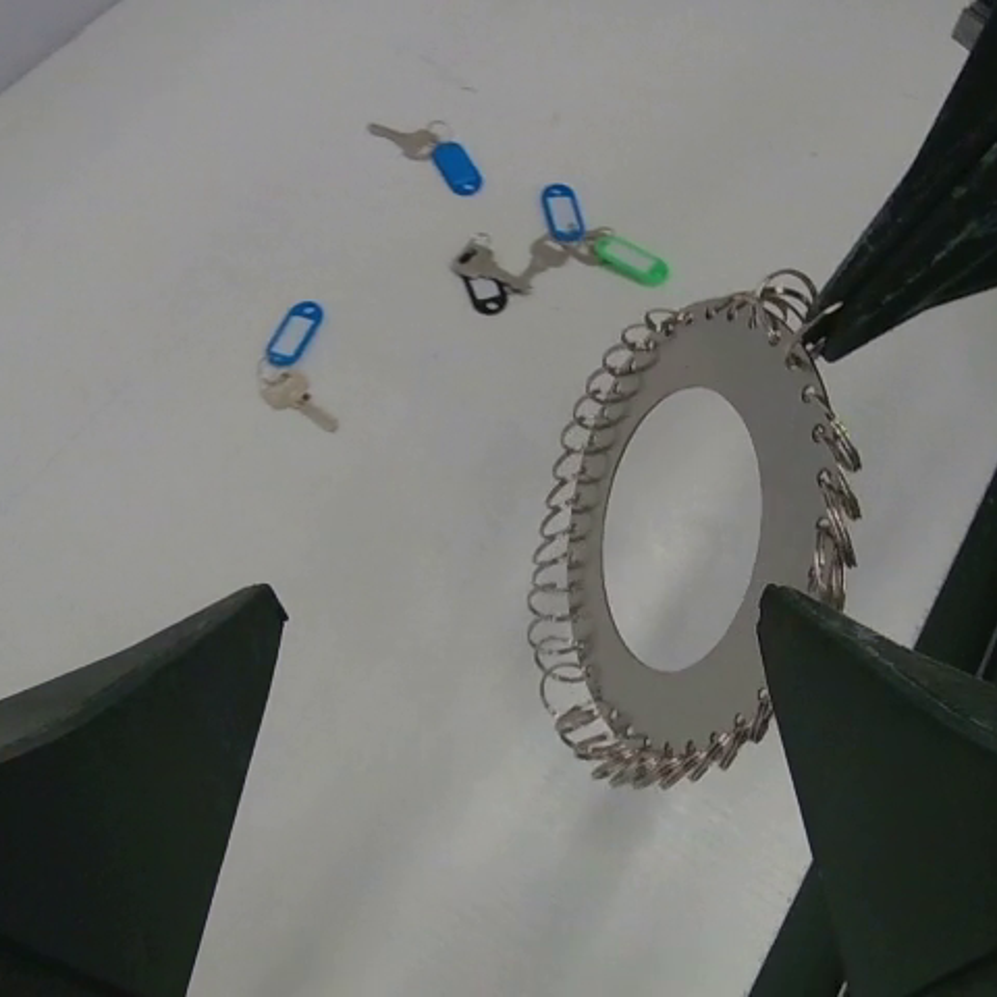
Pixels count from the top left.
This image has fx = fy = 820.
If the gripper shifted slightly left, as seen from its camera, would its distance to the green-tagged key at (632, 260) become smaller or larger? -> larger
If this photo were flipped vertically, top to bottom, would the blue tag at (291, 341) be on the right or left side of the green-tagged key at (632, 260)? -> left
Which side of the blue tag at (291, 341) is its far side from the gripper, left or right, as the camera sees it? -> left
